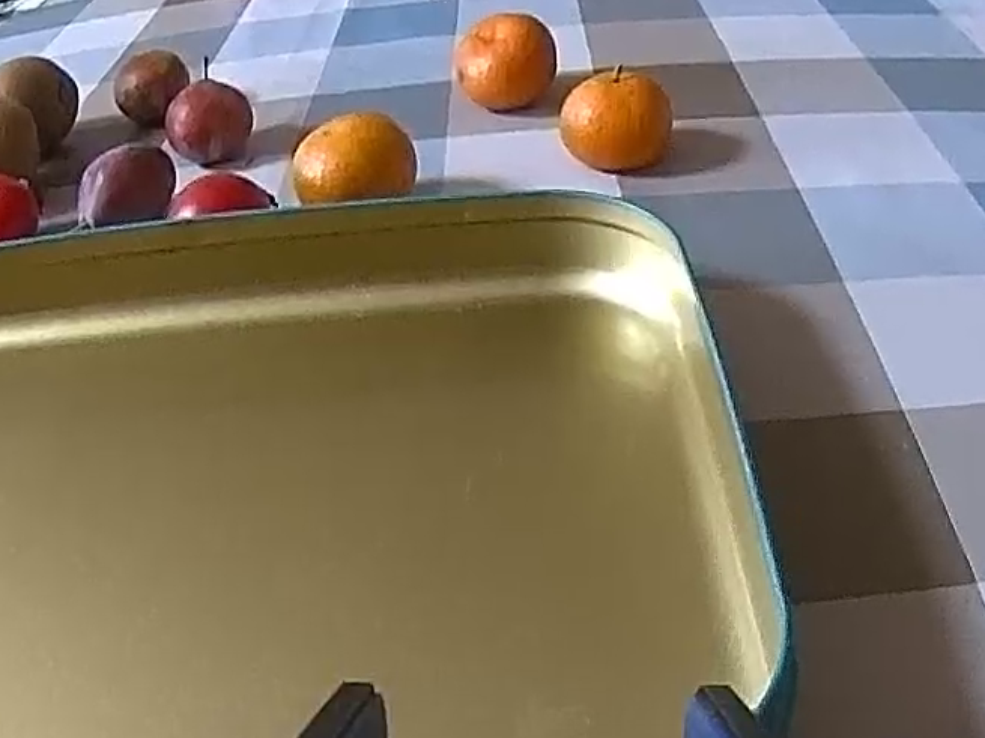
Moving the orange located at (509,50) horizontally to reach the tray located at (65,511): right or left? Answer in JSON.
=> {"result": "left"}
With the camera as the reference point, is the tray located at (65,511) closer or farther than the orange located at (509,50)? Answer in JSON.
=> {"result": "closer"}
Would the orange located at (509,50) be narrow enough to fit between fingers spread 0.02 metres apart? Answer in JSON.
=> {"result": false}
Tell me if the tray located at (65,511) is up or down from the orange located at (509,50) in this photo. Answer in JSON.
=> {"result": "down"}
